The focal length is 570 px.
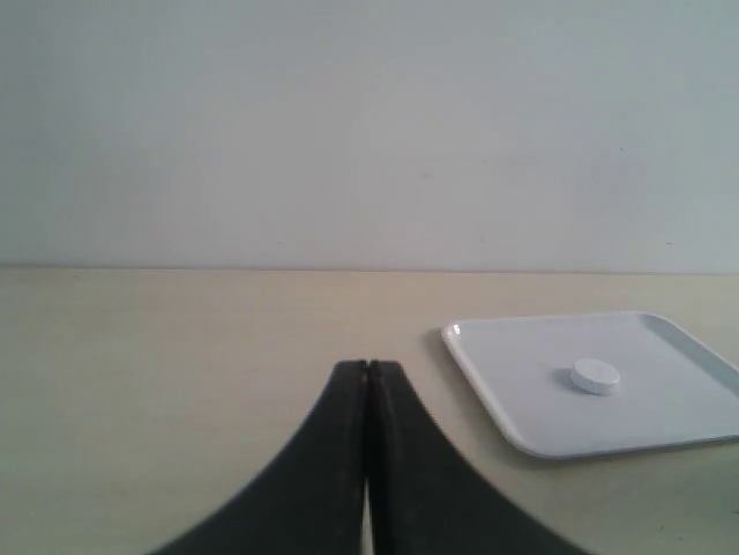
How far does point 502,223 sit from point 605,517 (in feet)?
1.22

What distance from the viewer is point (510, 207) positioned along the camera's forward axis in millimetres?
681

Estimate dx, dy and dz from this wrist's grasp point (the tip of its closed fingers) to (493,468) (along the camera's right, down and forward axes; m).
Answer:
(0.091, 0.126, 0.298)

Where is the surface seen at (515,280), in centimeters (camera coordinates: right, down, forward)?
(18.9, 3.7, 72.5)

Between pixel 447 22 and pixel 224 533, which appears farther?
pixel 447 22

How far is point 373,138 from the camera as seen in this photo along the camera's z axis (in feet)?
2.04

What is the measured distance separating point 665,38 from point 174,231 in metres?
0.57

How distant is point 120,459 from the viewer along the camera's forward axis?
1.323ft

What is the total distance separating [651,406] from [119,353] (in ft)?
1.56

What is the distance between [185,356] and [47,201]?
0.26 metres

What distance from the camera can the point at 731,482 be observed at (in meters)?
0.42

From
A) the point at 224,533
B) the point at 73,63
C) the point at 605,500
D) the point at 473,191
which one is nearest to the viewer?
the point at 224,533

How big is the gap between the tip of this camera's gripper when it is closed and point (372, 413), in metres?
0.02

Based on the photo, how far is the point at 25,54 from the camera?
0.56 metres

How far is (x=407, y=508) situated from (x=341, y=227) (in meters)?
0.61

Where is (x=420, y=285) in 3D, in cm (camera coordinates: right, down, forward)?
(6.6, 4.1, 69.3)

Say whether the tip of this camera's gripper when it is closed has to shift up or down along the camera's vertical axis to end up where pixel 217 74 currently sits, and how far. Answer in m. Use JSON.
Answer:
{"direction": "up", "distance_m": 0.211}

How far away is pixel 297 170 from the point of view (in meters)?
0.64

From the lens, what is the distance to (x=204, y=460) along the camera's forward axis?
15.98 inches

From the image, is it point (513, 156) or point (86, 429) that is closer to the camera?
point (86, 429)

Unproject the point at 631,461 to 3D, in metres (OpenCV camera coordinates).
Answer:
(0.200, 0.159, 0.436)

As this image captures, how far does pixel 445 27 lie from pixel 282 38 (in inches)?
6.40

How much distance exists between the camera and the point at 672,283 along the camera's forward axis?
0.74 meters

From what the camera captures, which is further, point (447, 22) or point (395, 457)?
point (447, 22)

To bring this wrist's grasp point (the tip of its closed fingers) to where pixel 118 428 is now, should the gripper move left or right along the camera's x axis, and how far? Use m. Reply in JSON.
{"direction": "left", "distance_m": 0.189}

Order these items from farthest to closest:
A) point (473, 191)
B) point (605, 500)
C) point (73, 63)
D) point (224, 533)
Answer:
point (473, 191) > point (73, 63) > point (605, 500) > point (224, 533)

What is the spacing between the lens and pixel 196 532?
0.06 m
